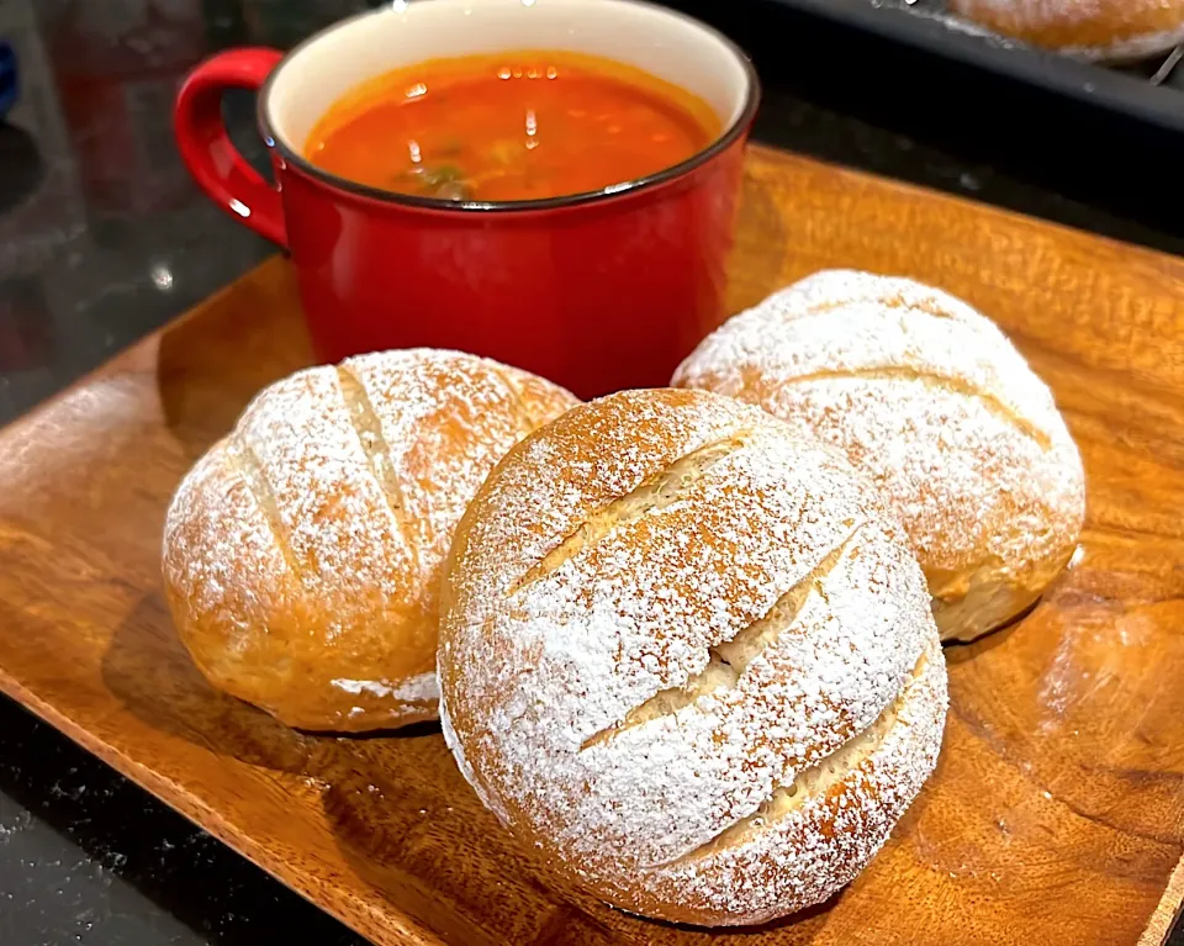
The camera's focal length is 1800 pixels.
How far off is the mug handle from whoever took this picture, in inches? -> 15.0 in
